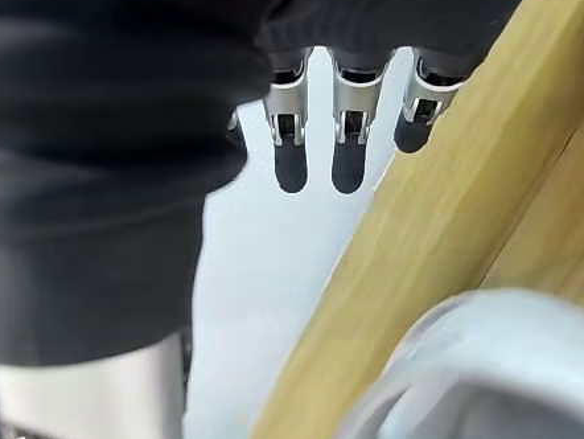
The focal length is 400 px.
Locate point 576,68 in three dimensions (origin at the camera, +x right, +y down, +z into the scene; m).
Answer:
(0.132, -0.070, 0.175)

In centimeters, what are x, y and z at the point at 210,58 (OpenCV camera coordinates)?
(-1.0, -1.9, 4.8)

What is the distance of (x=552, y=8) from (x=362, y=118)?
0.372 ft

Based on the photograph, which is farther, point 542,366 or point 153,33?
point 542,366

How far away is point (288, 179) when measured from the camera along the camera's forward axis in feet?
0.545

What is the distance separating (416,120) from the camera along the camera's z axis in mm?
139

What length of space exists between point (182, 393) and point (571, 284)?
162mm

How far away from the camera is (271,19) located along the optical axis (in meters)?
0.062

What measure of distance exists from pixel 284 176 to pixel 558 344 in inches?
4.40

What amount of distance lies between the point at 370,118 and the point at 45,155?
0.116 m

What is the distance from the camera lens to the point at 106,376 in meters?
0.056

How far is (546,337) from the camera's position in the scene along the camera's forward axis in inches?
4.75

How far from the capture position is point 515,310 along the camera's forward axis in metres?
0.138

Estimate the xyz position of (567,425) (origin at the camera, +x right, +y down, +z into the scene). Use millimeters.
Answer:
(92, 68, 129)

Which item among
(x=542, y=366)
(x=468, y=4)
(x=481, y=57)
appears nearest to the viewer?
(x=468, y=4)

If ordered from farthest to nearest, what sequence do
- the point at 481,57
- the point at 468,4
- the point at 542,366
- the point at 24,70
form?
the point at 542,366 > the point at 481,57 > the point at 468,4 > the point at 24,70

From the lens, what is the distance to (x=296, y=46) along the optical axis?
0.073 meters

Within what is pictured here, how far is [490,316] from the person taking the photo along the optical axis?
0.466 feet

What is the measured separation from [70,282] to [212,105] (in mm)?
28

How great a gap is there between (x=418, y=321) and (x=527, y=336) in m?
0.080

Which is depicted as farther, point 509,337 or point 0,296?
point 509,337

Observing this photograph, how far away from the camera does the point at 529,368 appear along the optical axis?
0.386ft

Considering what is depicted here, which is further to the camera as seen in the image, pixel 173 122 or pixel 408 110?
pixel 408 110
